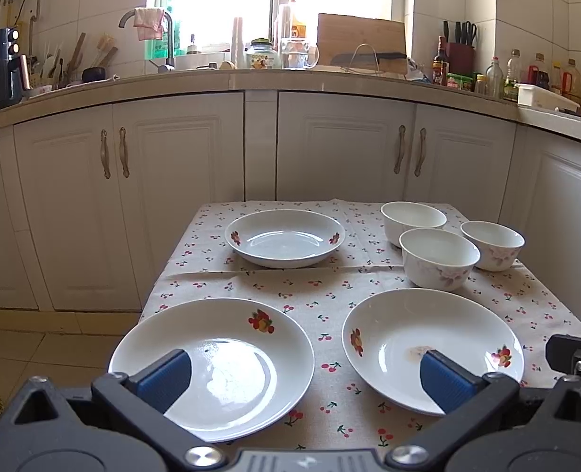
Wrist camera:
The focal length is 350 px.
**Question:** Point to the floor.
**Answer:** (27, 345)

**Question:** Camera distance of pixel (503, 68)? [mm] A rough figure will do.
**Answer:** 1070

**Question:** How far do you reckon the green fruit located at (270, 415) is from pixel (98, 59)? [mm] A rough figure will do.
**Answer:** Can't see any green fruit

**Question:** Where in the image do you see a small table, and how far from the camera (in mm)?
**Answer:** (325, 293), 435 mm

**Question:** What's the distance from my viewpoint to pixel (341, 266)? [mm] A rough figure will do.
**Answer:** 500

